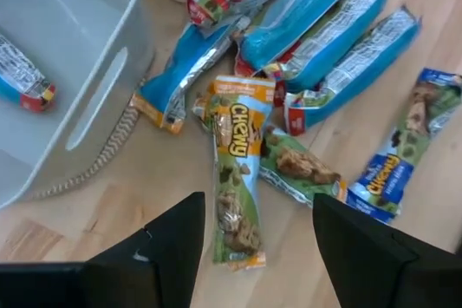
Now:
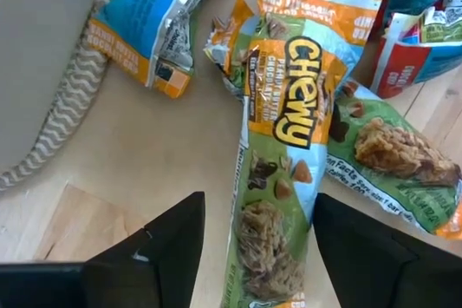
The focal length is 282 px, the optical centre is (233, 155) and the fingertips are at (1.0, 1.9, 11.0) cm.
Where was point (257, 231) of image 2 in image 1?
[227, 206]
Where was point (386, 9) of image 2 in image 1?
[285, 89]
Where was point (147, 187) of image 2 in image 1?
[157, 185]
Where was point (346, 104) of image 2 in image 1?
[268, 137]
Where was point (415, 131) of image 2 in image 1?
[308, 152]
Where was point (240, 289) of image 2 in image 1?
[222, 245]
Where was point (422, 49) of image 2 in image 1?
[300, 110]
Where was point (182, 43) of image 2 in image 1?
[180, 106]
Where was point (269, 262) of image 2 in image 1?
[235, 224]
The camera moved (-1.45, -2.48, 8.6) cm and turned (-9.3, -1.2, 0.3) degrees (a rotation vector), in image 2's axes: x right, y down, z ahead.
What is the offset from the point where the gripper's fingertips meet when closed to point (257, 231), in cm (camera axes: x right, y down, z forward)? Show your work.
Match in image 1: (227, 206)
Lens distortion: small
Without the rotation = (227, 206) rotated by (9.3, 1.2, -0.3) degrees = (233, 160)
Parallax in y = 160 - 231 = -71 px
Pixels from centre = 160 - 155 = 5 px
Depth = (focal length · move down - pixels from centre · move ahead) / parallax = (282 · (-2.48) - 5 · 8.6) / (-71) = (-699.36 - 43) / (-71) = -742.36 / (-71) = 10.5 cm
Right of the camera = (x - centre x) · depth / focal length = (257 - 233) · 10.5 / 282 = 0.9 cm
Down from the camera = (y - centre y) · depth / focal length = (231 - 155) · 10.5 / 282 = 2.8 cm
Offset = (right, down, depth) - fingertips = (0.9, 2.8, 10.5) - (1.0, 1.9, 11.0) = (-0.1, 0.9, -0.5) cm
Would the fingertips close on that exact spot? yes
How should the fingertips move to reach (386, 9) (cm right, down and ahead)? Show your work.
Match in image 1: (285, 89)
Lens distortion: small
Without the rotation = (285, 89) rotated by (9.3, 1.2, -0.3) degrees = (294, 38)
Parallax in x = 294 - 386 = -92 px
Pixels from centre = 294 - 233 = 61 px
Depth = (focal length · move right - pixels from centre · move ahead) / parallax = (282 · (-1.45) - 61 · 8.6) / (-92) = (-408.9 - 524.6) / (-92) = -933.5 / (-92) = 10.1 cm
Right of the camera = (x - centre x) · depth / focal length = (386 - 233) · 10.1 / 282 = 5.5 cm
Down from the camera = (y - centre y) · depth / focal length = (9 - 155) · 10.1 / 282 = -5.2 cm
Offset = (right, down, depth) - fingertips = (5.5, -5.2, 10.1) - (1.0, 1.9, 11.0) = (4.5, -7.1, -0.9) cm
Would the fingertips close on that exact spot? no
